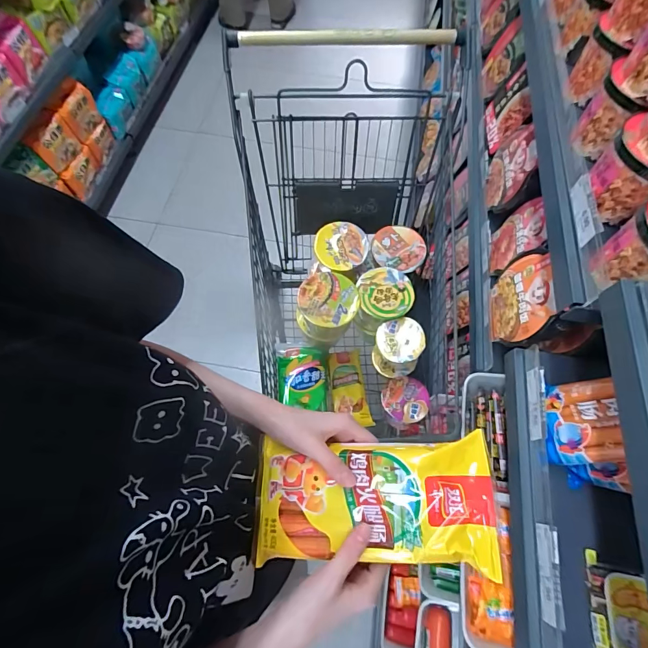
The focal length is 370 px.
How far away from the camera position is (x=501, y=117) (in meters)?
0.908

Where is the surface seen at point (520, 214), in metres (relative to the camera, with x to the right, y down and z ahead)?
(0.415, -0.236, 0.769)

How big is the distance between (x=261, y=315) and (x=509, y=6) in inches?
43.72

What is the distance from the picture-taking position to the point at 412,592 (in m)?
1.029

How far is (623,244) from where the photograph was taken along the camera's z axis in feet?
1.373

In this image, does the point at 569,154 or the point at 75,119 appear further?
the point at 75,119

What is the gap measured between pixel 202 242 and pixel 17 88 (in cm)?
78.0

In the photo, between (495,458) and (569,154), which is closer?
(569,154)

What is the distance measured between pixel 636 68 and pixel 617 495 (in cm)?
53.5

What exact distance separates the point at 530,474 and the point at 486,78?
103.0cm

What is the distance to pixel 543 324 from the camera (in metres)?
0.592

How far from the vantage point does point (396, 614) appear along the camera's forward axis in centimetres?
102.6

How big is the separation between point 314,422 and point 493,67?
1.113 m

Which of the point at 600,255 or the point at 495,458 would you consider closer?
the point at 600,255

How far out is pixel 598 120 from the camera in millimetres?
502

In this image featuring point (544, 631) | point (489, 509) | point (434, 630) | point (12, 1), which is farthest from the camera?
point (12, 1)

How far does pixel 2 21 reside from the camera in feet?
3.630

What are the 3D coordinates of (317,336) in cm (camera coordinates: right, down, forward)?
(-1.7, 2.6, 91.5)

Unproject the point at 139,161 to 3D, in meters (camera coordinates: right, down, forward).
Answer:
(-0.902, -0.803, 1.770)

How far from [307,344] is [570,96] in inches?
29.20

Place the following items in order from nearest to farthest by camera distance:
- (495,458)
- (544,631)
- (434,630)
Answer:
(544,631)
(495,458)
(434,630)

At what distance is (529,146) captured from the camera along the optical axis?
0.730 metres

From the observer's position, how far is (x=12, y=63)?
112.9 centimetres
